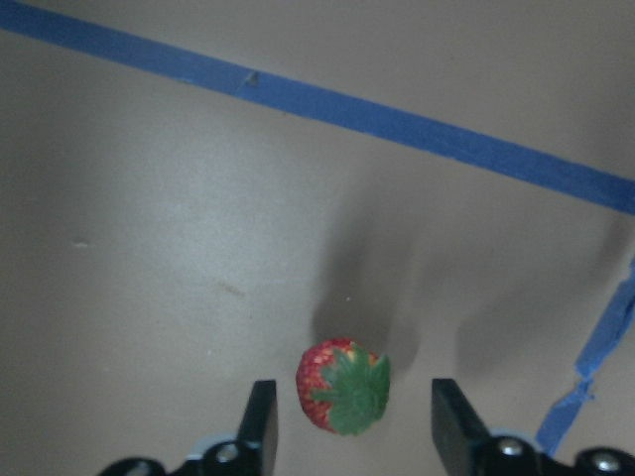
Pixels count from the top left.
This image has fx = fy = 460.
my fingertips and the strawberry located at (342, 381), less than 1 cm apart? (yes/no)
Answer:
no
